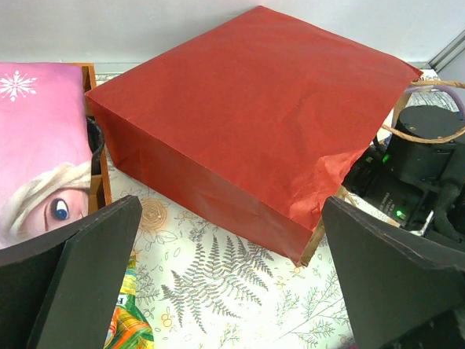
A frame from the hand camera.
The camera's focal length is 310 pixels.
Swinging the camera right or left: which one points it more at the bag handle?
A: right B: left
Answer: A
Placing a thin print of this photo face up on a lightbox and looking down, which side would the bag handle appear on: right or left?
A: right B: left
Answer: A
